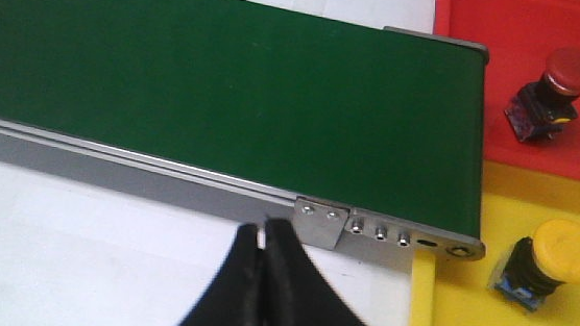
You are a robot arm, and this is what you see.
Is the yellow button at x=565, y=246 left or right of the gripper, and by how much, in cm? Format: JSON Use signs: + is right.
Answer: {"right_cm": 17.0}
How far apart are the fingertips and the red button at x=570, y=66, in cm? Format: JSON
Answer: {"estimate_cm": 33.3}
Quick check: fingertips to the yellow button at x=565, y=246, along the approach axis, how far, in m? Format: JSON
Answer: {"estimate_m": 0.155}
